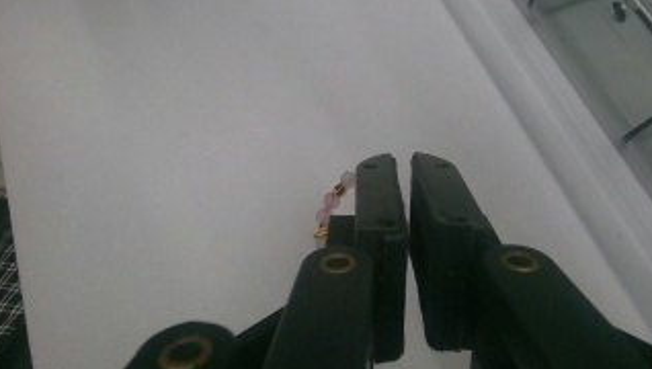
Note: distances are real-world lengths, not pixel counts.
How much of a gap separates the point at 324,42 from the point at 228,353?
0.433 ft

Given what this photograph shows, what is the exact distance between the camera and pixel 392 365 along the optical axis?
5.12 inches

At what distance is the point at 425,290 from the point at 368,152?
0.079 m

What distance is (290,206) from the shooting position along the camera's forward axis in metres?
0.146

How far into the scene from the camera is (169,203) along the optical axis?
0.147 m

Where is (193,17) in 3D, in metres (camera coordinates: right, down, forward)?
(-0.050, -0.064, 0.170)

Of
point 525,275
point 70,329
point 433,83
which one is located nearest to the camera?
point 525,275

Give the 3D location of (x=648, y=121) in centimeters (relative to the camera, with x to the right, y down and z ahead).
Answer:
(10.5, -2.0, 13.6)

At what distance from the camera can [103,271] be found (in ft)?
0.464

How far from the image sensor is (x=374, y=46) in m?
0.164

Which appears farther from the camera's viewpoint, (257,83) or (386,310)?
(257,83)

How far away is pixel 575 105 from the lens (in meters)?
0.154

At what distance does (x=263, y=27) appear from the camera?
0.168 m

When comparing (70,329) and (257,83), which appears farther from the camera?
(257,83)

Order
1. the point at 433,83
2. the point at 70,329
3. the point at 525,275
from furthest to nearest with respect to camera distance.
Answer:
the point at 433,83 > the point at 70,329 > the point at 525,275

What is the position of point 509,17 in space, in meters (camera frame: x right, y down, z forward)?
(0.072, -0.065, 0.167)

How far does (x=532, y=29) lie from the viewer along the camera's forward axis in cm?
16.5

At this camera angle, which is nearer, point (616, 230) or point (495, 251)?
point (495, 251)

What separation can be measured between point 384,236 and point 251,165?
0.085m

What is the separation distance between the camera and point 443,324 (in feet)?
0.250

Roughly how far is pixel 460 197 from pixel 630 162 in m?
0.104

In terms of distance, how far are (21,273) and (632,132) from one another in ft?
0.654

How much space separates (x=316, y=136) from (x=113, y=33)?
0.087 meters
